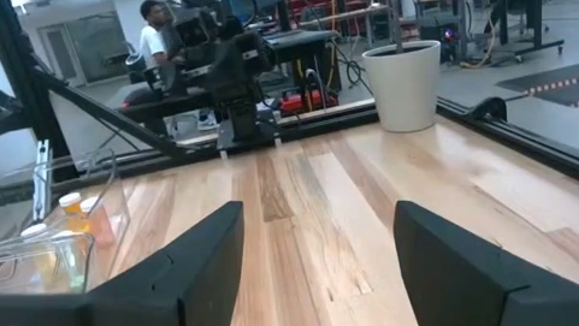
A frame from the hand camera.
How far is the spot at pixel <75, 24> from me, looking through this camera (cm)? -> The distance from the camera to the spot at pixel <75, 24> is 435.2 cm.
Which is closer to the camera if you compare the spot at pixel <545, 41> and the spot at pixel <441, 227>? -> Comparing the spot at pixel <545, 41> with the spot at pixel <441, 227>, the nearer to the camera is the spot at pixel <441, 227>.
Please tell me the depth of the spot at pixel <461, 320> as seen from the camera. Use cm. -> From where the picture was taken, the spot at pixel <461, 320> is about 7.1 cm away.
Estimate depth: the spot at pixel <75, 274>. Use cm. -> From the viewpoint of this photo, the spot at pixel <75, 274> is 42.0 cm away.
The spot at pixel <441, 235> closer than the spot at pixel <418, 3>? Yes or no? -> yes
